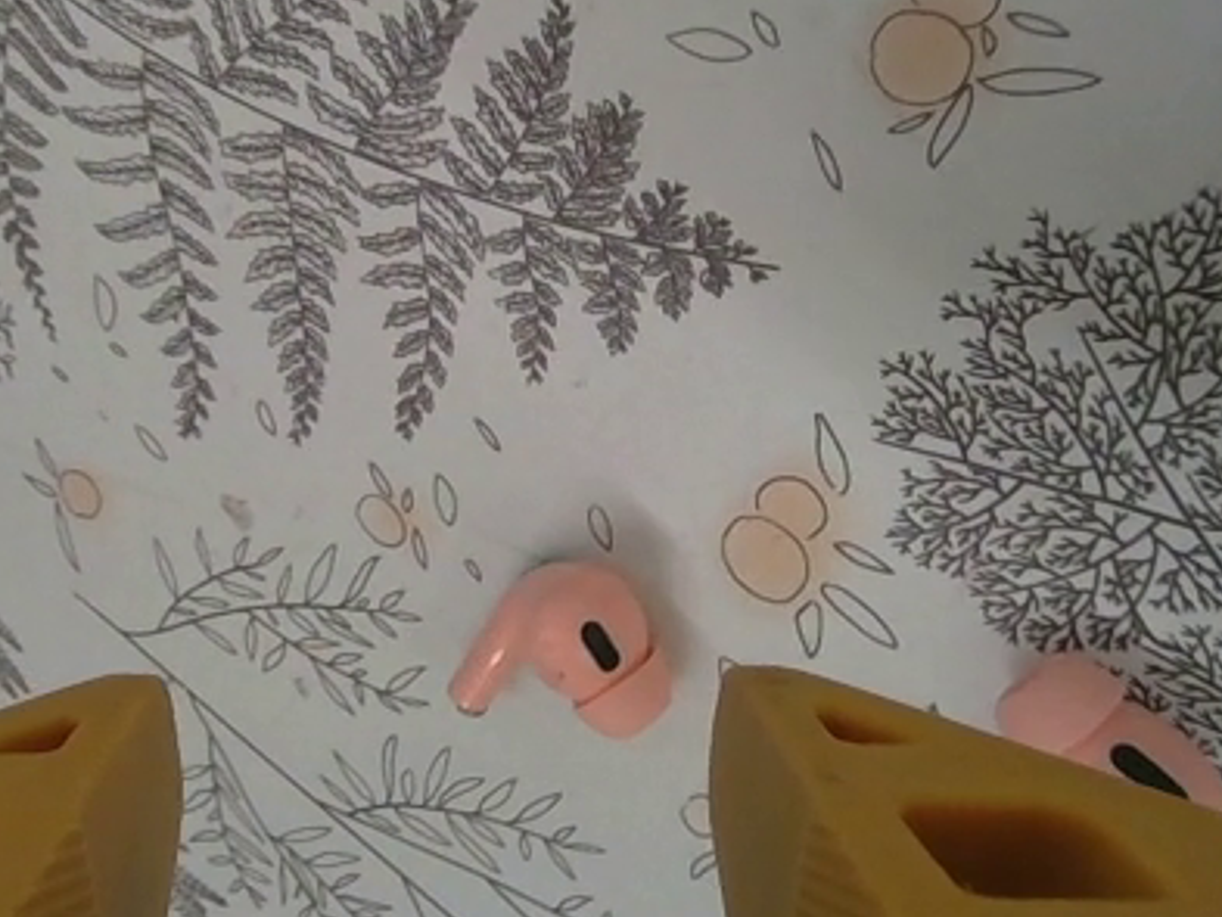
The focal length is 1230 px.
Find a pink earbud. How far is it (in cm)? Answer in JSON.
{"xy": [570, 617], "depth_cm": 14.3}
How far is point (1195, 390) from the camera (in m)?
0.120
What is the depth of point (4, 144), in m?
0.188
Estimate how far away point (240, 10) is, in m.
0.163
